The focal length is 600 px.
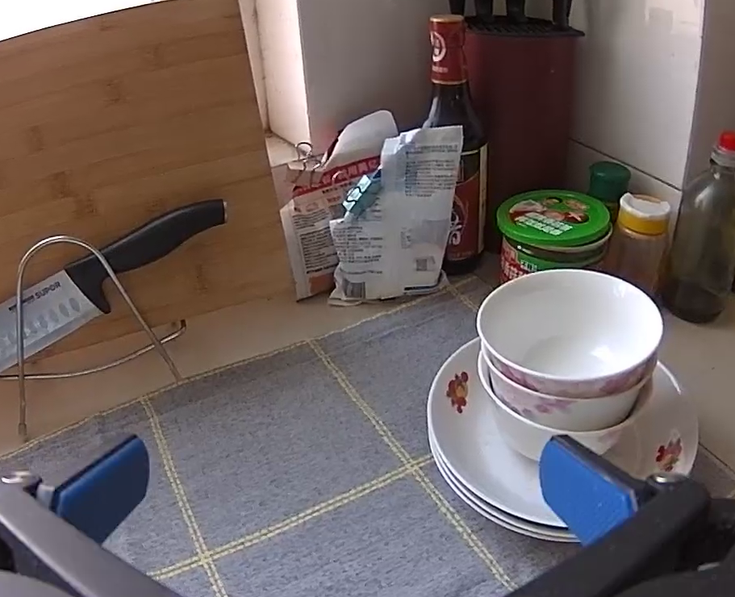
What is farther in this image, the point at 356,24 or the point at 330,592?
the point at 356,24

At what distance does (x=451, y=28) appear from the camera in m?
0.470

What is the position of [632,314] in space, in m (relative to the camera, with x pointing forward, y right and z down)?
(0.348, 0.165, 0.010)

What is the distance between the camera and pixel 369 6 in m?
0.535

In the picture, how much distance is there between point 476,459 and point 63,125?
0.384 metres

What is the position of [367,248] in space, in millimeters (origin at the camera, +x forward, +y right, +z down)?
(530, 0, -44)

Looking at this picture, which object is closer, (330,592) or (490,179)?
(330,592)

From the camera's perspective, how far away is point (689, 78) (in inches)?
17.54

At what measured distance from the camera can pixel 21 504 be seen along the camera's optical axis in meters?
0.083

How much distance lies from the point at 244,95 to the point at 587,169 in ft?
1.171

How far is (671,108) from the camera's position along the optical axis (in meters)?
0.476

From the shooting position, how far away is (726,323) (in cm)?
50.1

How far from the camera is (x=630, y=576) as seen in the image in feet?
0.217

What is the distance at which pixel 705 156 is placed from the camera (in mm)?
485

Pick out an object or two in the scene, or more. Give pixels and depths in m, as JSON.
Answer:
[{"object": "bamboo board", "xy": [62, 160], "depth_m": 0.407}, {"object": "grey mat", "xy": [271, 434], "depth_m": 0.425}, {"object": "knife", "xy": [69, 295], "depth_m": 0.415}]

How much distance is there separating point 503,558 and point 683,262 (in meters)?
0.322

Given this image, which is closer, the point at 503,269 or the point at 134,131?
the point at 134,131

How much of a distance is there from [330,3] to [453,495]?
0.439m
